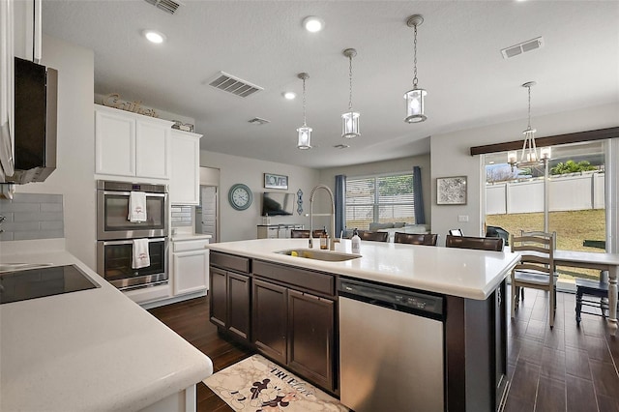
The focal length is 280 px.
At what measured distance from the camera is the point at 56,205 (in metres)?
2.44

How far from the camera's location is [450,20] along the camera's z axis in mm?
2137

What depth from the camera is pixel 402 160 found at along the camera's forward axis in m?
7.54

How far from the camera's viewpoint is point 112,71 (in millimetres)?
2879

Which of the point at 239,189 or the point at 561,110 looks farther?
the point at 239,189

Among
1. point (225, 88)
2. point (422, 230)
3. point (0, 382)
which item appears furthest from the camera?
point (422, 230)

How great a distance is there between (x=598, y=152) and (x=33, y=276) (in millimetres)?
6338

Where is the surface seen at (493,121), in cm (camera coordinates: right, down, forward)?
(295, -136, 447)

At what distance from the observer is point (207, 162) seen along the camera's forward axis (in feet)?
21.5

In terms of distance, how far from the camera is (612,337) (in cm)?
270

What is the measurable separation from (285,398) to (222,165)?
584 cm

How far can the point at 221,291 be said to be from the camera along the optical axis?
267 cm

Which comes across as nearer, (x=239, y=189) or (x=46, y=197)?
(x=46, y=197)

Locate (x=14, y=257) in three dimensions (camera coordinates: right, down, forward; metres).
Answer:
(-2.12, 0.37, 2.00)

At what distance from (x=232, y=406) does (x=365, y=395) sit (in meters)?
0.85

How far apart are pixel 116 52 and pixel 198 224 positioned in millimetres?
4506

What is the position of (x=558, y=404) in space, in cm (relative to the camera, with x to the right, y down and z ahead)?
(158, 126, 177)

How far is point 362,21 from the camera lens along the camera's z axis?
2.15 m

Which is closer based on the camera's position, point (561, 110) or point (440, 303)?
point (440, 303)

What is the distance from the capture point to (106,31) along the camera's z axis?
2.25 m

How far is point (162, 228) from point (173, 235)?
0.43 metres

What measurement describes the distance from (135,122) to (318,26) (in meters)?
2.34

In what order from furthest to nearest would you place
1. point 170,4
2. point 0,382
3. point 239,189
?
point 239,189 → point 170,4 → point 0,382
